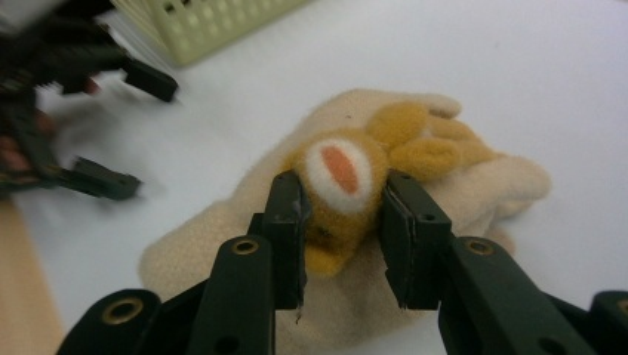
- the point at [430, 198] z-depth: 8.3 cm
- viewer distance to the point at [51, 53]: 20.4 cm
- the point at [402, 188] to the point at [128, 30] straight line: 36.3 cm
